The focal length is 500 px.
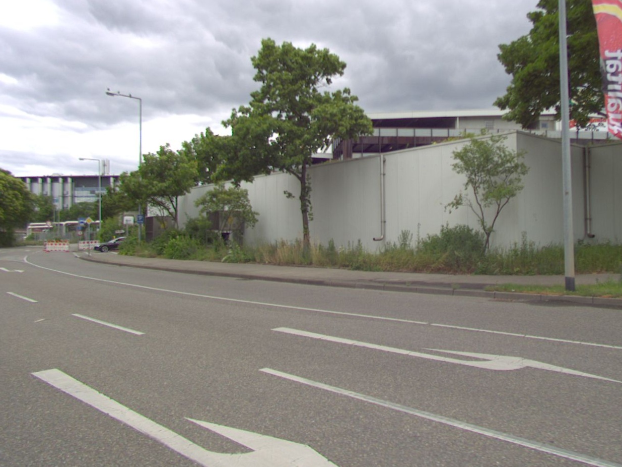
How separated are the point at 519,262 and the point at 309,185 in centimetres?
1046

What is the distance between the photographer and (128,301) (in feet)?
39.8

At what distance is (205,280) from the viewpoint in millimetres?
17919

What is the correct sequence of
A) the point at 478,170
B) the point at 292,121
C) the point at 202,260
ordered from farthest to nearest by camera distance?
the point at 202,260 > the point at 292,121 > the point at 478,170

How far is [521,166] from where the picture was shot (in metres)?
15.7

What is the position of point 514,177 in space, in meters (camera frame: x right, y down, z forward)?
(6.68, -1.76, 15.88)

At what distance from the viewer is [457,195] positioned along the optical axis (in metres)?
17.5

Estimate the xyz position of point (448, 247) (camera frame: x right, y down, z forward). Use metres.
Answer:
(4.66, 0.47, 16.71)

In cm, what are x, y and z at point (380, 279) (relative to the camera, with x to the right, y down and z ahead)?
(206, 132, 1476)

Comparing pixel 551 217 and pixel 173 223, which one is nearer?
pixel 551 217

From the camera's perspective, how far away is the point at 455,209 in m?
17.9

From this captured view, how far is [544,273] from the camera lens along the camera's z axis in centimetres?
1418

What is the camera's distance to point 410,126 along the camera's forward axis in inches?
3073

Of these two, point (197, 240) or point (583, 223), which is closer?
point (583, 223)

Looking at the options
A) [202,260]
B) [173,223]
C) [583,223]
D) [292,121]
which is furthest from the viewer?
[173,223]

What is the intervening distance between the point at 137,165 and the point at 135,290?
24787mm

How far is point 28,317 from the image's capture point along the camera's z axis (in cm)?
977

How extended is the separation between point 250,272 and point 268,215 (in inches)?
376

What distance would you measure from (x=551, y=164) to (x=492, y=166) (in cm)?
252

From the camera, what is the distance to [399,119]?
6882 centimetres

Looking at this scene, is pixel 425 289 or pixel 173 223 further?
pixel 173 223

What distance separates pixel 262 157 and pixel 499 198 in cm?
963

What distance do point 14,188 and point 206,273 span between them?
78.0 m
